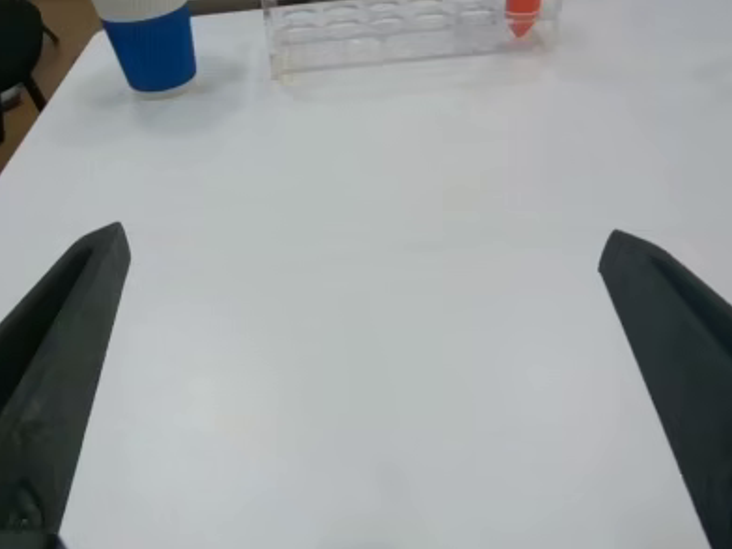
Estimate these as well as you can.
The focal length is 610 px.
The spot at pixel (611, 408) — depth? 10.4 in
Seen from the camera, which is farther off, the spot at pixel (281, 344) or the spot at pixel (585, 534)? the spot at pixel (281, 344)
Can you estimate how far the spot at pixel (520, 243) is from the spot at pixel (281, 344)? 5.7 in
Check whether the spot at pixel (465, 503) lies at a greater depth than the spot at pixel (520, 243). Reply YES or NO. NO
